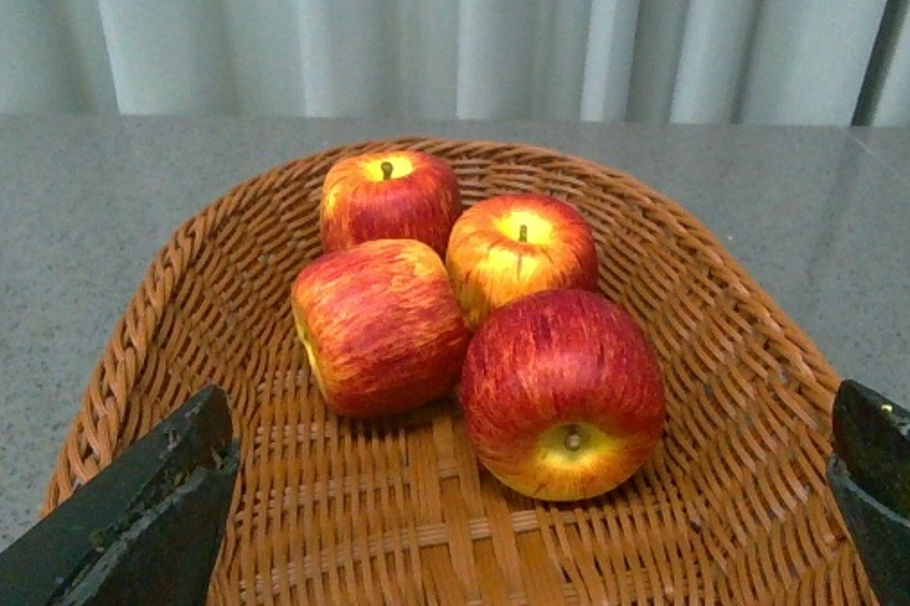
I'm wondering whether the apple near <565, 389> is less wide than 1.3 inches. (Y/N)

N

